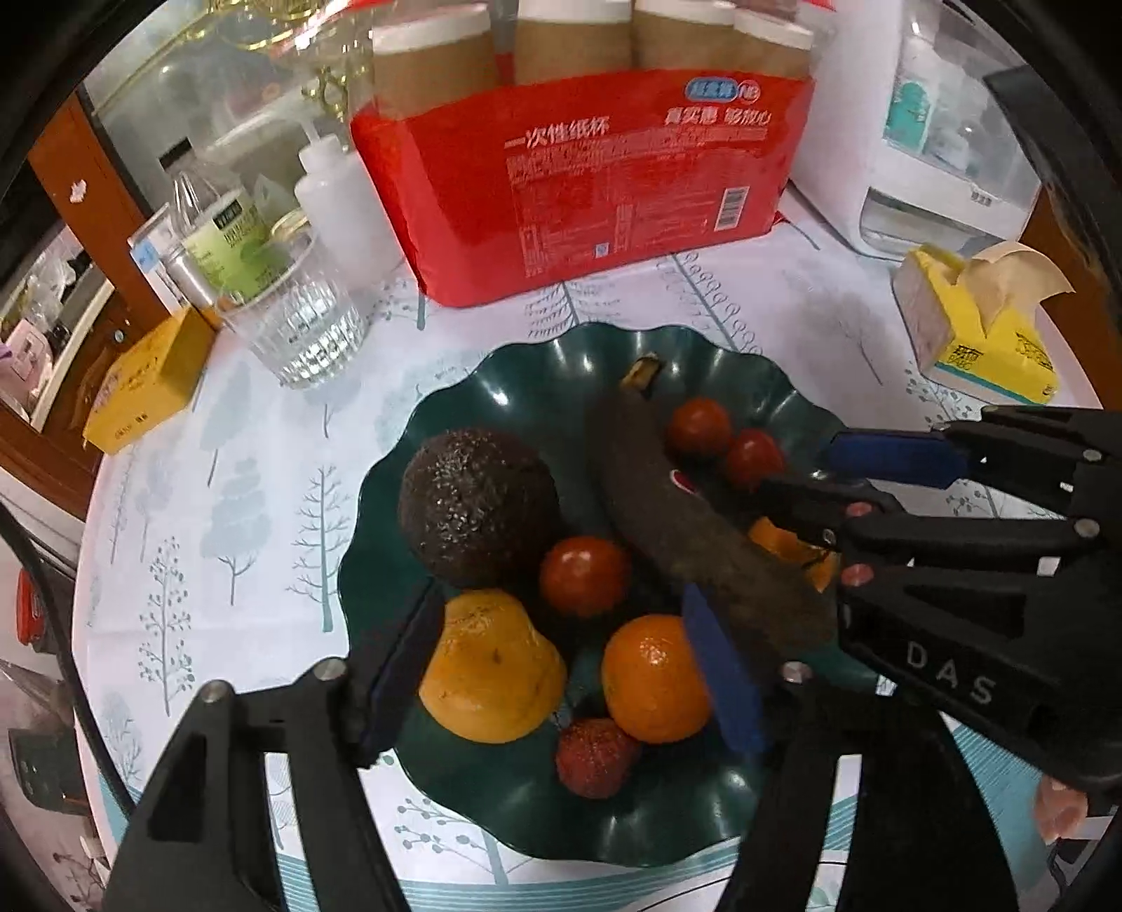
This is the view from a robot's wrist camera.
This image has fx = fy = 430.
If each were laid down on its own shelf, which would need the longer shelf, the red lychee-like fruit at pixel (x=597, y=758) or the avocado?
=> the avocado
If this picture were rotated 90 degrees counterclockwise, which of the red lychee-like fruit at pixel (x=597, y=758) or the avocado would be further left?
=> the avocado
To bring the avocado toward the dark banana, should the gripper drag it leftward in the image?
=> no
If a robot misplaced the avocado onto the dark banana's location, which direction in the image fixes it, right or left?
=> left
